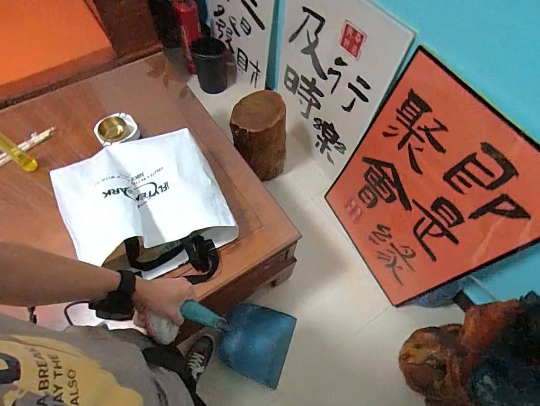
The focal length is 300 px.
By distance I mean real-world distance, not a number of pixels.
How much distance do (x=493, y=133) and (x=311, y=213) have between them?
820 mm

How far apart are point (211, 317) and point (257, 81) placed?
1374mm

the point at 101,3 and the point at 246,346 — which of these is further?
the point at 101,3

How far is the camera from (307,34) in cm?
115.4

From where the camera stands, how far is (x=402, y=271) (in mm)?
1161

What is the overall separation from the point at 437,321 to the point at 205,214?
101.0 cm

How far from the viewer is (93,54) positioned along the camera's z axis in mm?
1413

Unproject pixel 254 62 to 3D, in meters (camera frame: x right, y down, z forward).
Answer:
(-0.081, -0.721, 1.515)

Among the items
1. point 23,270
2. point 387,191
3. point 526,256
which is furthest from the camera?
point 387,191

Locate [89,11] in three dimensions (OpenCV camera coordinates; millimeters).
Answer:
(-806, -855, 1320)

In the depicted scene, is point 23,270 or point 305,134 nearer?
point 23,270

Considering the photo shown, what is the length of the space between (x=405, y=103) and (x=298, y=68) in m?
0.56

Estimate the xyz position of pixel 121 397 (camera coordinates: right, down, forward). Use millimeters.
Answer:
(-145, 191, 290)

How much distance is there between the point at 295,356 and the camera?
1.21 m

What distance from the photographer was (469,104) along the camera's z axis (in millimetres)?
758

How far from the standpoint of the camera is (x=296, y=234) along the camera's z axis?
2.826 ft

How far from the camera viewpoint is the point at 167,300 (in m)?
0.51

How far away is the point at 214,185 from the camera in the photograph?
0.79m

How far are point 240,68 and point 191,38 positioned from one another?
290 millimetres

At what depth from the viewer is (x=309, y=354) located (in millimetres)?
1210

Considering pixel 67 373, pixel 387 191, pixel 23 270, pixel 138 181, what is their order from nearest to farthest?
1. pixel 67 373
2. pixel 23 270
3. pixel 138 181
4. pixel 387 191

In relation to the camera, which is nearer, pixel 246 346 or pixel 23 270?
pixel 23 270

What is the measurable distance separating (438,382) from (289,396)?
20.80 inches
